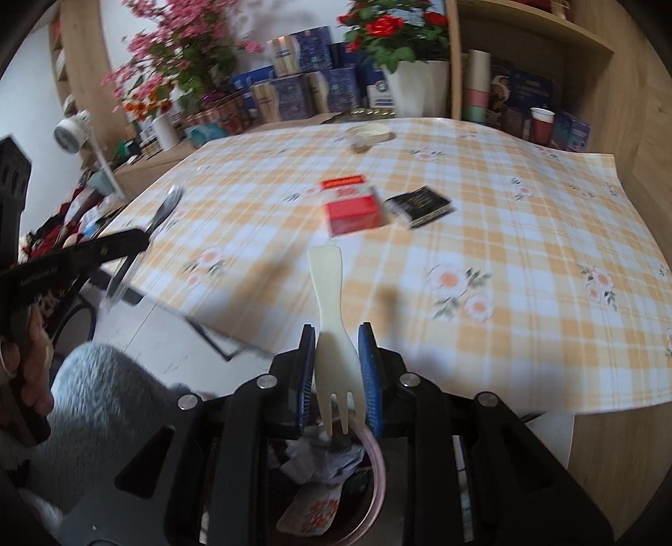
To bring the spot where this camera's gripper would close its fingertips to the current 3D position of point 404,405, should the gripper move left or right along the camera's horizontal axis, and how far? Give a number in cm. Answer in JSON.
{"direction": "right", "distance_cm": 1.9}

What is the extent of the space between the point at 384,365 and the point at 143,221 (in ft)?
1.775

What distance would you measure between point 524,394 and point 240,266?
0.971 ft

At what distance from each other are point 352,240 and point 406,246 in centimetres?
5.7

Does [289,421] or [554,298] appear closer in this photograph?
[289,421]

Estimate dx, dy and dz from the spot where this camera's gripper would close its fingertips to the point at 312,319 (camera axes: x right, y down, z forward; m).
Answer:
(-0.021, 0.006, 0.085)

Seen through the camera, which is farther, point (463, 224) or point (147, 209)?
point (147, 209)

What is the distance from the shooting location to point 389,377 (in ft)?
0.259

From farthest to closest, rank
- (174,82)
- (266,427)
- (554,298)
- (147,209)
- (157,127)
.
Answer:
(157,127)
(174,82)
(147,209)
(554,298)
(266,427)

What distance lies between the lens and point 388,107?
0.745 meters

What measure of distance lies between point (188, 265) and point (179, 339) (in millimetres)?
697

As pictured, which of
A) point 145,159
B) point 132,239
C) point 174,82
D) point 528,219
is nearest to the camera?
point 132,239

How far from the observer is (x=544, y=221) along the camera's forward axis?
0.828 feet

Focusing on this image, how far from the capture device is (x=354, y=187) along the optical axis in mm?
301

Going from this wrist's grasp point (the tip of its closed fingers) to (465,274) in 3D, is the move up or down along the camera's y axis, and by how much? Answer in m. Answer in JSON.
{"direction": "up", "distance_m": 0.031}

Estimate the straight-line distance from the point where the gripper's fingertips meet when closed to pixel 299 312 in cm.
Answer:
9.7

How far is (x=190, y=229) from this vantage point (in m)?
0.347

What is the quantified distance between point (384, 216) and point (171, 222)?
34.7cm

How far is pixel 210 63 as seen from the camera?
2.520 feet

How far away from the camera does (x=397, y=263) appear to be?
243mm

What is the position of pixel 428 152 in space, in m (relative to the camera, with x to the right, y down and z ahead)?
(0.162, -0.206, 0.405)

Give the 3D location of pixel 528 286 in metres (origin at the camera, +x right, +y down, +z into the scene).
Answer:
(0.184, 0.016, 0.198)

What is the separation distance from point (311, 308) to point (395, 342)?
78 mm

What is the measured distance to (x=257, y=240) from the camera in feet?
0.979

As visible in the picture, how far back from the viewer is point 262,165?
45.8 cm

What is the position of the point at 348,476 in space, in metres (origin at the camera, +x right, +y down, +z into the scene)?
(0.019, 0.330, 0.313)

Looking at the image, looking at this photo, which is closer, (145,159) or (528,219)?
(528,219)
